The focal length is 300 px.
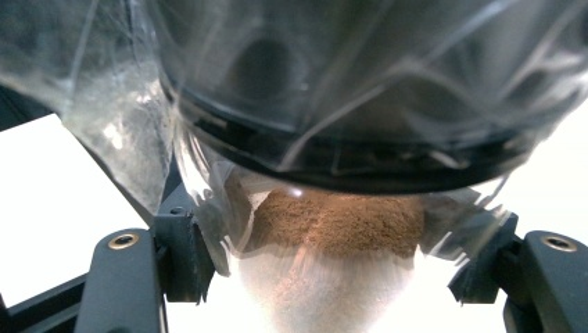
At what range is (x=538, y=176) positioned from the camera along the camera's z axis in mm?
291

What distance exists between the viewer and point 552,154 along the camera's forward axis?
30.9cm

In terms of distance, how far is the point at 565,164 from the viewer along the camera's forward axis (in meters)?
0.299

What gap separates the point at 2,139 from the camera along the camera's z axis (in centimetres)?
37.0

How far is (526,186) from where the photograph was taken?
0.932 feet
